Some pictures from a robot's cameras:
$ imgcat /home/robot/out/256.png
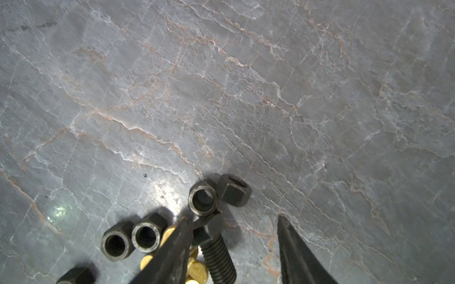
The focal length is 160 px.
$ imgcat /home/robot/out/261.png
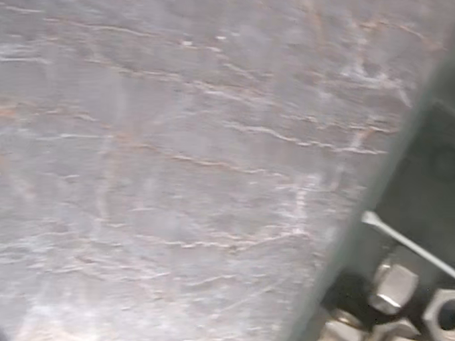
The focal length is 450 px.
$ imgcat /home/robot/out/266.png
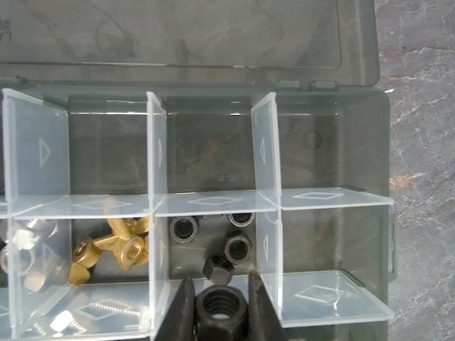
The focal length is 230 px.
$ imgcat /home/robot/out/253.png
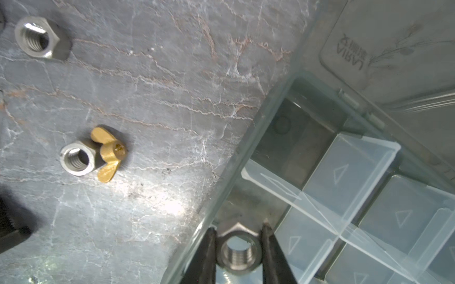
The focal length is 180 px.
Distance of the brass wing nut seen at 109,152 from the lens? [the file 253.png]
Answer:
It's about 5.3 inches away.
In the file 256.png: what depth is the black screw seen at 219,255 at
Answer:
4.1 inches from the camera.
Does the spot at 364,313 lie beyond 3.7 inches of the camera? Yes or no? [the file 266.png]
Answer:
yes
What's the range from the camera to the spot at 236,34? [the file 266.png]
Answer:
Around 7.2 inches.
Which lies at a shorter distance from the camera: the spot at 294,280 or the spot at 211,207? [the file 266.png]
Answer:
The spot at 211,207 sits closer.
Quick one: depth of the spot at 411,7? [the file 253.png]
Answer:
About 5.6 inches.
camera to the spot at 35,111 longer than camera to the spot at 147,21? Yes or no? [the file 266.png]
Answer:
no
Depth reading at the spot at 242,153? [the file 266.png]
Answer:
That's 7.3 inches.
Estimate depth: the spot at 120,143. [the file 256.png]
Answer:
The spot at 120,143 sits about 4.8 inches away.
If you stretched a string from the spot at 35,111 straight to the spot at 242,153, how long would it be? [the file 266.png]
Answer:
About 5.6 inches apart.
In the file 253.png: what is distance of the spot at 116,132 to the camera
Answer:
It's 5.7 inches away.
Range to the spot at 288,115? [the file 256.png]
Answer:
Approximately 4.6 inches.
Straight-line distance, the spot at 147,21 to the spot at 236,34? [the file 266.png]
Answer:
I get 2.8 inches.
